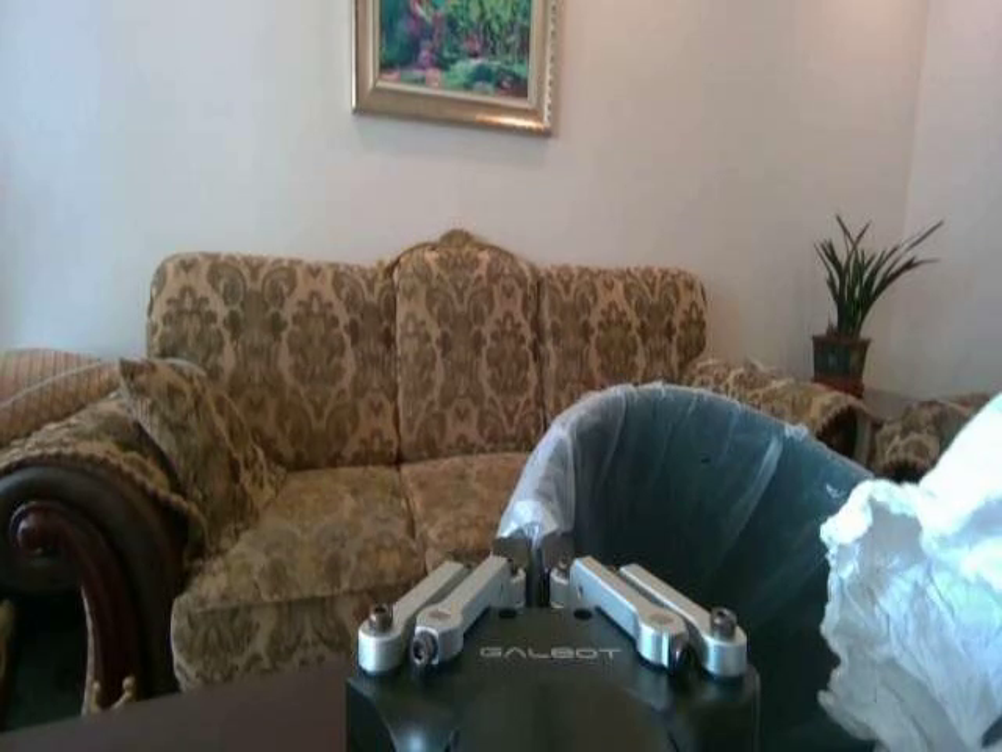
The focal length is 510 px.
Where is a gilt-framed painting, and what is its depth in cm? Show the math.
Location: (456, 60)
Opposite edges: (356, 67), (555, 67)
Span in the image = 555 - 356 = 199 px
Actual span ≈ 79.4 cm
Distance = focal length * actual span / span in the image = 510 * 79.4 / 199 = 203.5 cm
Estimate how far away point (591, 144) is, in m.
2.229
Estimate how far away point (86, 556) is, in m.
0.982
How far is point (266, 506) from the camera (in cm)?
133.0
